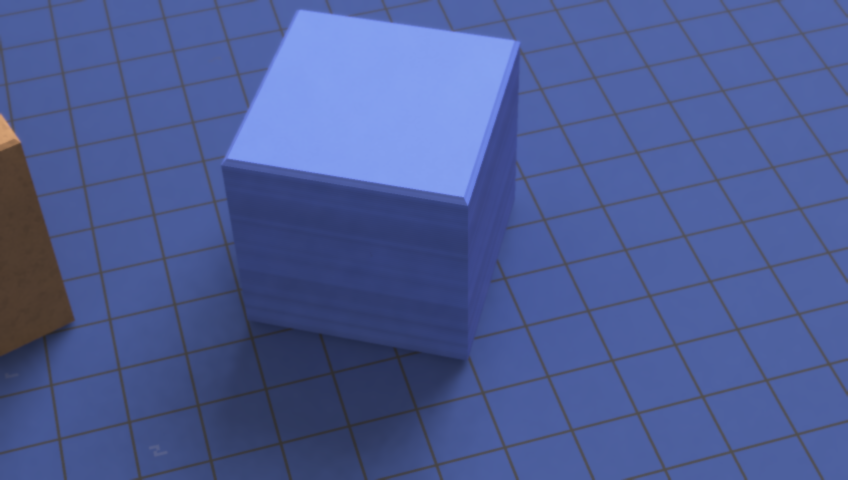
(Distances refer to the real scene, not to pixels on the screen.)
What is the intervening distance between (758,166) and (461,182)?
0.102m

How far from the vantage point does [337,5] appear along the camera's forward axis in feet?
1.300

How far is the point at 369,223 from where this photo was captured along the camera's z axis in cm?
28.8

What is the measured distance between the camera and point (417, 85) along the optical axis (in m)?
0.299

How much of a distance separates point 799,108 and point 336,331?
0.435 feet

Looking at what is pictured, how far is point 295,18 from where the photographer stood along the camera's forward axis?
315mm

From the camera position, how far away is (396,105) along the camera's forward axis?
0.295 meters

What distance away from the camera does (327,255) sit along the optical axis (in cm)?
29.8

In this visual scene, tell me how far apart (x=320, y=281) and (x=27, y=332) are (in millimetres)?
65

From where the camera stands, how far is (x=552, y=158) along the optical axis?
0.354 m

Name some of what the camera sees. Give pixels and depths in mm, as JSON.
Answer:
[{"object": "block", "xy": [376, 181], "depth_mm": 281}]

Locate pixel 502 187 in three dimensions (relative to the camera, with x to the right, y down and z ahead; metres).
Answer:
(0.017, -0.011, 0.320)

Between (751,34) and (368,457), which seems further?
(751,34)

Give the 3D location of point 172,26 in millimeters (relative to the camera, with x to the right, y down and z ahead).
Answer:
(-67, -57, 392)

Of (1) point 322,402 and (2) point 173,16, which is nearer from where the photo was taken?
(1) point 322,402

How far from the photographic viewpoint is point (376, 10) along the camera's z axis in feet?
1.294

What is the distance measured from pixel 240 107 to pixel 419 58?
0.079 metres
